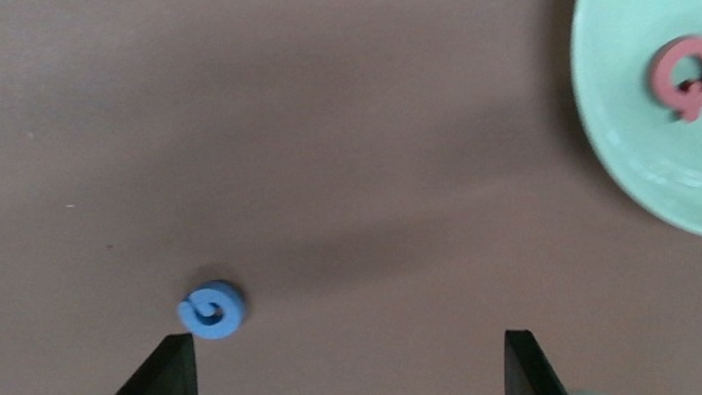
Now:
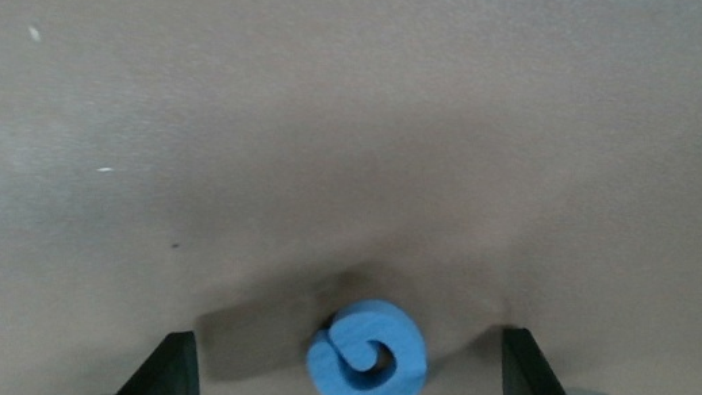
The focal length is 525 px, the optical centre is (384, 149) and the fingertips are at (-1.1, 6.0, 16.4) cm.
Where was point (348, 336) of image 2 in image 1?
[199, 299]
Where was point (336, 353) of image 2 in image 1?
[192, 307]
